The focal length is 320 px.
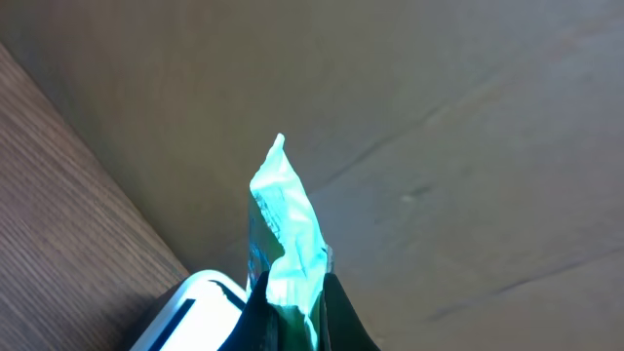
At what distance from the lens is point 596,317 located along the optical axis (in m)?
0.218

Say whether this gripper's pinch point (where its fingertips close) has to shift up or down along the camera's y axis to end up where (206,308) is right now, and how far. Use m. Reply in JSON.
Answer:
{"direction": "down", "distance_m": 0.054}

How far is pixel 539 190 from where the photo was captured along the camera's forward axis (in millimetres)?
205

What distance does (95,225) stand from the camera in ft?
0.869

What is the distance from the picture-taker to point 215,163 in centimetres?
28.2

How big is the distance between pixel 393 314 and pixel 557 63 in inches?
8.57

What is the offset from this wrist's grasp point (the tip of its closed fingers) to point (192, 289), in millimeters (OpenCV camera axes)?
(-77, 41, 112)

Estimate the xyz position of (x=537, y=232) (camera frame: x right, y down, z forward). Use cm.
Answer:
(15.6, 4.0, 21.4)

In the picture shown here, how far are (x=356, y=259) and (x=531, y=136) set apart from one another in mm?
156

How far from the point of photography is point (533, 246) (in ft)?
0.712

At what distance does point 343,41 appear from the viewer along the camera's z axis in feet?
0.722

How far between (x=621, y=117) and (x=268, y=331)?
0.231 meters

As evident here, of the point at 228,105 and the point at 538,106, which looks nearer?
the point at 538,106

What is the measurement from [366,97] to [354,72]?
0.77 inches

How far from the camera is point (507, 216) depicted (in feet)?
0.712

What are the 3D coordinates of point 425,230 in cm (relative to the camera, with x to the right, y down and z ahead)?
(8.8, 4.3, 24.0)

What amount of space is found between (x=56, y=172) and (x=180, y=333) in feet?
0.599

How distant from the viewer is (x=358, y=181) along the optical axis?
9.69 inches

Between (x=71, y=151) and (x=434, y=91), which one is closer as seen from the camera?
(x=434, y=91)

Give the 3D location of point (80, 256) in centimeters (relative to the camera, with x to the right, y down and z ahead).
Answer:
(-17.8, 6.5, 24.4)

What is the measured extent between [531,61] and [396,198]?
121 millimetres

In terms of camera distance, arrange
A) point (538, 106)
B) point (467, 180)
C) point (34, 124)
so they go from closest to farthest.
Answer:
point (538, 106)
point (467, 180)
point (34, 124)

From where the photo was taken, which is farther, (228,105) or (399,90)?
(228,105)

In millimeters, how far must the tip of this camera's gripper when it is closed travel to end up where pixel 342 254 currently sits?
180

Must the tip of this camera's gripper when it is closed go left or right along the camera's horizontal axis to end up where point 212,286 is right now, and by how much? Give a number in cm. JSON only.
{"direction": "left", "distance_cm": 6.6}

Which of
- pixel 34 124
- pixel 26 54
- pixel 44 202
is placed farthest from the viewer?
pixel 26 54

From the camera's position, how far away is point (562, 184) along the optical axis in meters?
0.200
